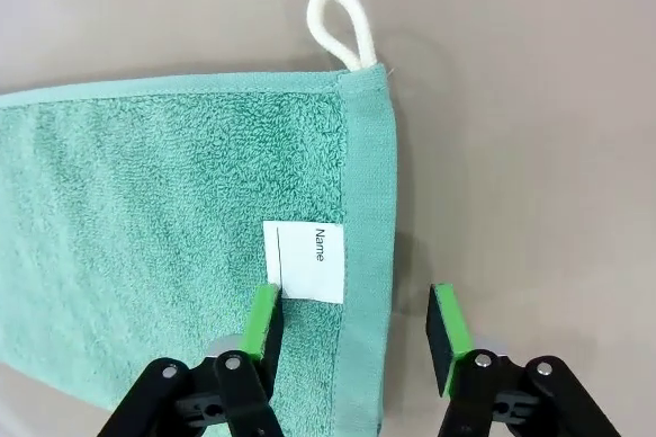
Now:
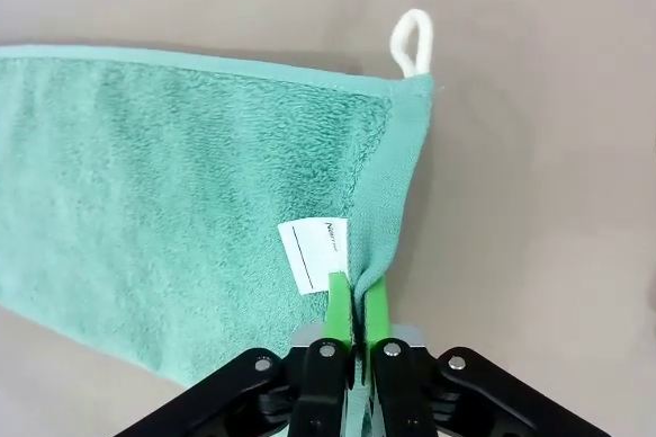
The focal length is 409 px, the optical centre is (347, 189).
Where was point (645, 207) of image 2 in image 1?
out of view
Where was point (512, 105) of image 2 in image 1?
[624, 40]
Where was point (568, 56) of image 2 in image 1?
out of view
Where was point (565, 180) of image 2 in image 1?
out of view
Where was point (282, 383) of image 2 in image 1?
on the gripper
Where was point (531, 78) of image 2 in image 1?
[635, 5]
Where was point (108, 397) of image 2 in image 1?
out of view
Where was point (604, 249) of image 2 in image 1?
out of view
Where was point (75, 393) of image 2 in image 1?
out of view
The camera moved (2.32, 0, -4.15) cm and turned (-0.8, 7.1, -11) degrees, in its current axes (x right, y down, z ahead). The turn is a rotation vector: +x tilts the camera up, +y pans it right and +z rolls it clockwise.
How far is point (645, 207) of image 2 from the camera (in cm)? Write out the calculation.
Match in image 1: out of view, so can't triangulate
Depth ≈ 18.6 cm
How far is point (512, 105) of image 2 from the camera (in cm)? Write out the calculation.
Match in image 1: (624, 40)
Lens distortion: too large to triangulate
Depth ≈ 18.0 cm
